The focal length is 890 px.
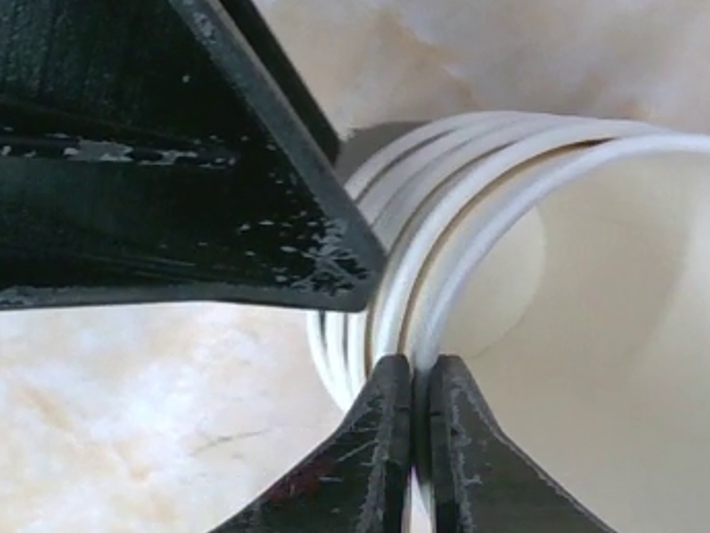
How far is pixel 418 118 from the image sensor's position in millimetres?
320

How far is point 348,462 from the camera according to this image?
0.10m

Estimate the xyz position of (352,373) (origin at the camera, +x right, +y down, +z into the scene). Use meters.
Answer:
(0.000, 0.021, 0.175)

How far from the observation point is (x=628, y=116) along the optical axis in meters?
0.31

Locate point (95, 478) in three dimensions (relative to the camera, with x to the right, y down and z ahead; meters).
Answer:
(-0.099, 0.082, 0.358)

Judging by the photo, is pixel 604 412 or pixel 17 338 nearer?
pixel 604 412

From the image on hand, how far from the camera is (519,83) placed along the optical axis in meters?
0.31

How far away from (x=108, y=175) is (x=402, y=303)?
0.05 m

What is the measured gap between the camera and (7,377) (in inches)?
14.05

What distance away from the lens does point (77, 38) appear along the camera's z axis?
0.369 ft

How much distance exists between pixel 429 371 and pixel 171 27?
2.42 inches

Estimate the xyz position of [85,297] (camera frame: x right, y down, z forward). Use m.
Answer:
(-0.037, 0.004, 0.129)

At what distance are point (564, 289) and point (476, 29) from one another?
0.456ft

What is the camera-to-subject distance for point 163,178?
0.13 m

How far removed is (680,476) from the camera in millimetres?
177

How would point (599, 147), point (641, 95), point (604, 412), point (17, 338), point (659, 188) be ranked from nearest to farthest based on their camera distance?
point (599, 147) → point (659, 188) → point (604, 412) → point (641, 95) → point (17, 338)

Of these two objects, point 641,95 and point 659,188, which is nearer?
point 659,188

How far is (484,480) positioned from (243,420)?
10.36 inches

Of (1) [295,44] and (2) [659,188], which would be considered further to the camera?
(1) [295,44]

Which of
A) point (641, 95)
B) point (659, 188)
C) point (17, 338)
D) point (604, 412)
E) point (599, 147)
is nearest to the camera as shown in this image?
point (599, 147)

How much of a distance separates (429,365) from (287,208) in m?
0.03

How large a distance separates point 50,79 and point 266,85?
2.7 cm

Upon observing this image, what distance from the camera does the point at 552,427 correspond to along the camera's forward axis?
20.2cm
